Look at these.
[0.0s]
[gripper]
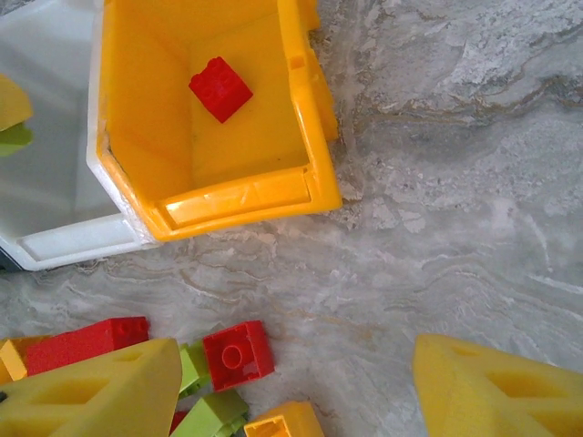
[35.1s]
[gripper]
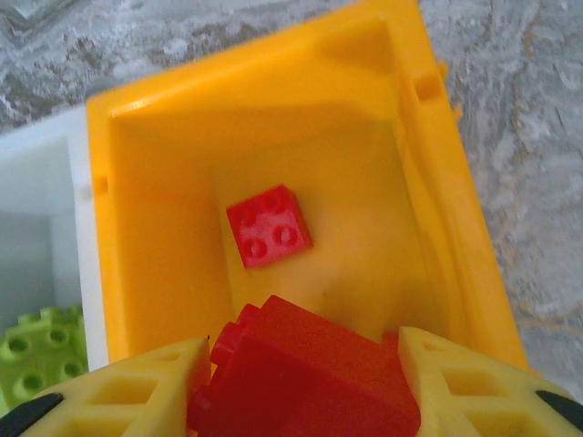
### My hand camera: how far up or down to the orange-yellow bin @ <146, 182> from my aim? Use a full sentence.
From the hand camera's perspective, the orange-yellow bin @ <146, 182> is offset from the gripper centerline by 1.0 inches up.

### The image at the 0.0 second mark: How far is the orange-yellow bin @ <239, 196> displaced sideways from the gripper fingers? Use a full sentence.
The off-center distance of the orange-yellow bin @ <239, 196> from the gripper centerline is 1.2 inches to the left.

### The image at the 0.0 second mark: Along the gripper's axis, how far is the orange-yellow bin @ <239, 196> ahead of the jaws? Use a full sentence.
Counting only the direction the gripper points, the orange-yellow bin @ <239, 196> is ahead of the jaw tips by 4.6 inches.

